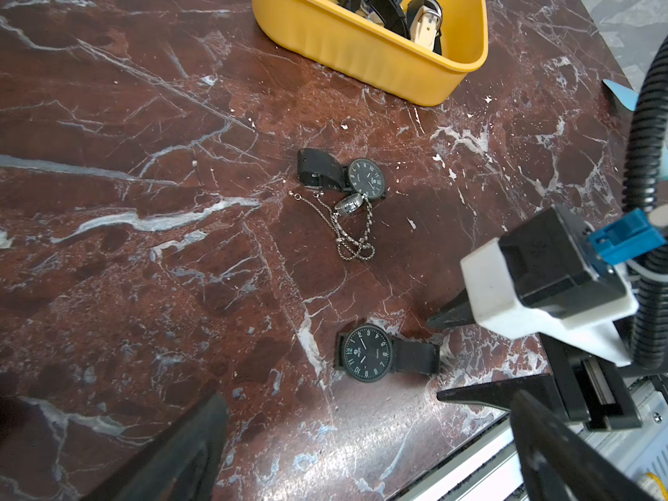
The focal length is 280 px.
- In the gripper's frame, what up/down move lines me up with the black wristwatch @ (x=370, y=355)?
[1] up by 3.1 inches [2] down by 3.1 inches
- [2] down by 3.1 inches
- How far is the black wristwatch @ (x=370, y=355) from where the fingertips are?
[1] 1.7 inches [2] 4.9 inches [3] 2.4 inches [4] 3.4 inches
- [2] 4.9 inches
